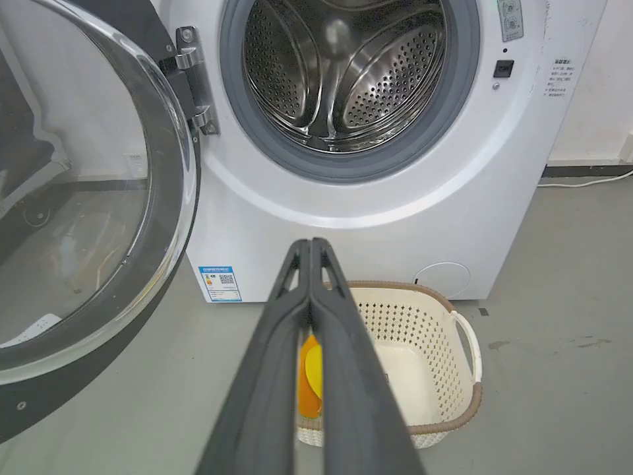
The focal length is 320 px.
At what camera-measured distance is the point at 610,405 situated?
532 mm

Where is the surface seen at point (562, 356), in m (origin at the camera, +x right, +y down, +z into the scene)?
(0.471, 0.230, 0.607)

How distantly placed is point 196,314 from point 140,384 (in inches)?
6.81

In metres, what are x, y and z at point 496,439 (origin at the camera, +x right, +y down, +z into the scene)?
(0.288, 0.325, 0.510)

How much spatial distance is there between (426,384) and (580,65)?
0.530m

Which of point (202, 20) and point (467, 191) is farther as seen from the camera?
point (467, 191)

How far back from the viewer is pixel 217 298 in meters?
0.703

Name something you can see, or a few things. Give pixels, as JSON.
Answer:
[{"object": "door", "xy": [32, 218]}]

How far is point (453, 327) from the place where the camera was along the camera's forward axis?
0.508 metres

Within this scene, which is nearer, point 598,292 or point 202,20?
point 202,20

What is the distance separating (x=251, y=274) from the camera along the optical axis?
0.649 meters

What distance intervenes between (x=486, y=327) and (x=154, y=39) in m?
0.743

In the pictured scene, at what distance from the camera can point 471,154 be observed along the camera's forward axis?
485 millimetres

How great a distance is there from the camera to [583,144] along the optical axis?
1009mm

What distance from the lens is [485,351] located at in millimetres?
624

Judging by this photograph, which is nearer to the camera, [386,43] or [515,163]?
[515,163]

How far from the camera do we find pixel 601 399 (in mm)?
540

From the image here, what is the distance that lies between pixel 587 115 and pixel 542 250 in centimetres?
49.3
